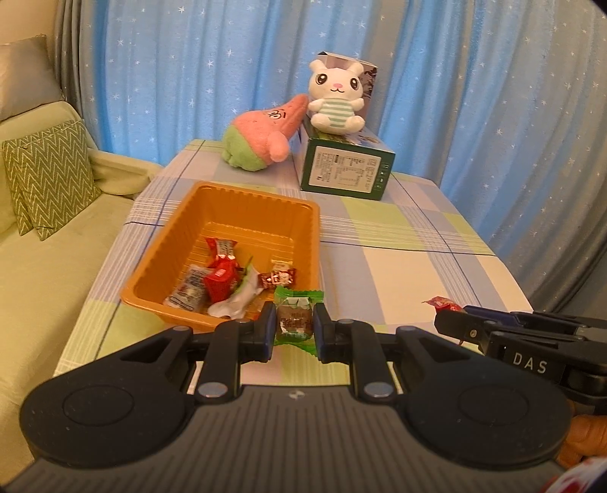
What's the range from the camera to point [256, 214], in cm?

Seen from the camera, point [256, 214] lies at a depth of 48.4 centimetres.

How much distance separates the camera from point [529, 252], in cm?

From the viewpoint of this photo, point [529, 252] is 97.8 centimetres away.

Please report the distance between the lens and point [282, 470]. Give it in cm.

Looking through the camera, point [282, 470] is about 3.7 centimetres away.

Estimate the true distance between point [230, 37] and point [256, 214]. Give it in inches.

Straight-line distance, point [230, 37] to point [256, 214]: 27.7 inches.

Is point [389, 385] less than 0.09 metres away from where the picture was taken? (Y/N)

Y

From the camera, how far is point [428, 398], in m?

The range from the camera to point [428, 398] is 0.053 metres.

